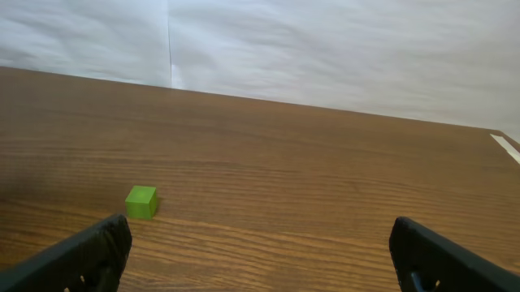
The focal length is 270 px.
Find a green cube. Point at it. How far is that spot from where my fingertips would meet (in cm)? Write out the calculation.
Where the fingertips would meet: at (259, 230), depth ~ 9.9 cm
Green cube: at (141, 199), depth ~ 30.3 cm
Forward = object depth - fingertip depth = 30.3 - 9.9 = 20.4 cm
Right of the fingertips ~ -13.4 cm
Down from the fingertips ~ 2.7 cm
Distance = sqrt(forward**2 + right**2 + down**2) = sqrt(20.4**2 + (-13.4)**2 + 2.7**2) = 24.6 cm
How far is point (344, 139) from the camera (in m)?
0.515
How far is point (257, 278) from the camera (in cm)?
25.8
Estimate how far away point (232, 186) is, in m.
0.372
